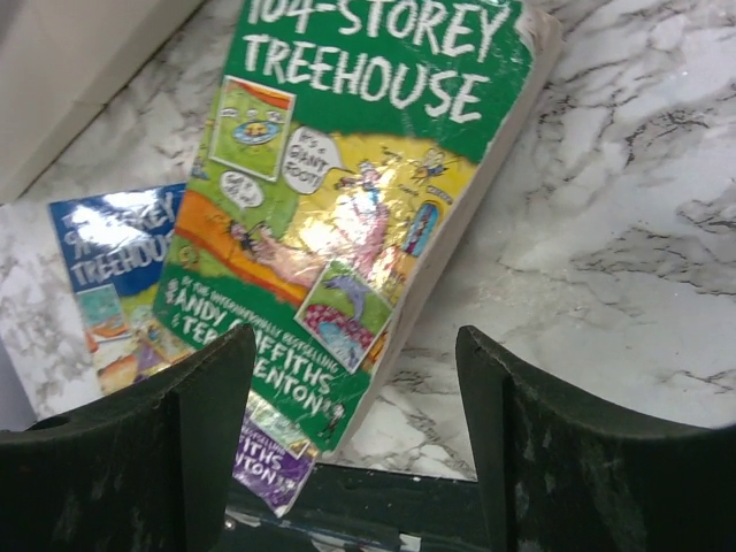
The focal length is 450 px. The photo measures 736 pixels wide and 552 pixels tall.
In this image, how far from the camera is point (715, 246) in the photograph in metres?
0.16

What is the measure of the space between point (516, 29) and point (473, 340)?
0.10m

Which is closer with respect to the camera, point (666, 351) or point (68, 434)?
point (68, 434)

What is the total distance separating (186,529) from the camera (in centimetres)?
9.6

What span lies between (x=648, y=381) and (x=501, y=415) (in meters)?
0.12

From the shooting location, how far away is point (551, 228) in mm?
188

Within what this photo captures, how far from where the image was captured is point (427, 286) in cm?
19.0

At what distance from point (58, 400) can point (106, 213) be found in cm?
43.6

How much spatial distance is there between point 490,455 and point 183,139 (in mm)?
277

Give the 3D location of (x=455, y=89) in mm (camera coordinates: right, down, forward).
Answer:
(30, -67, 157)

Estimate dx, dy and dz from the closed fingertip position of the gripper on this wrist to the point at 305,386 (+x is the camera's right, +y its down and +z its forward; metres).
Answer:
(-0.025, 0.031, 0.064)

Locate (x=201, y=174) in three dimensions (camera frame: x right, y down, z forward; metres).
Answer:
(-0.082, -0.051, 0.216)

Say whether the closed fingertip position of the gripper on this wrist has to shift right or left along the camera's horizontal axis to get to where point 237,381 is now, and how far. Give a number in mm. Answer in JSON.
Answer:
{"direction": "left", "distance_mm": 33}

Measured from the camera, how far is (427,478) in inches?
10.66

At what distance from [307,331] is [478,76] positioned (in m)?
0.13

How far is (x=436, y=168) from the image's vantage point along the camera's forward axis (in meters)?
0.17

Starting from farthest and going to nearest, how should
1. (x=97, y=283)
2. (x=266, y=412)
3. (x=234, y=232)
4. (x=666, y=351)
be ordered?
(x=97, y=283)
(x=266, y=412)
(x=234, y=232)
(x=666, y=351)

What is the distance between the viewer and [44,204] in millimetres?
437

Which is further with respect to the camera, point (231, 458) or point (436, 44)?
point (436, 44)

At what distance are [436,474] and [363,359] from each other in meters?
0.12

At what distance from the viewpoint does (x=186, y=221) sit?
0.23 m

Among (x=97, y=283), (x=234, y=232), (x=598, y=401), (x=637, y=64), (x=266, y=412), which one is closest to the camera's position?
(x=598, y=401)

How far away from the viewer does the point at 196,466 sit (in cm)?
10.1

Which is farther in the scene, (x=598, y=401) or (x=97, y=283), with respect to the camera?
(x=97, y=283)

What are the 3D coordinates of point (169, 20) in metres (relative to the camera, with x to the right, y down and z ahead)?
(-0.113, -0.145, 0.249)

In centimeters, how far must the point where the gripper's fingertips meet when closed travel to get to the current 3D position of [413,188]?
6.3

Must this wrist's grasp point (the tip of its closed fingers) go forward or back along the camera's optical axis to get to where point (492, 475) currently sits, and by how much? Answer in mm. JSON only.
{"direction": "back", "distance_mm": 41}
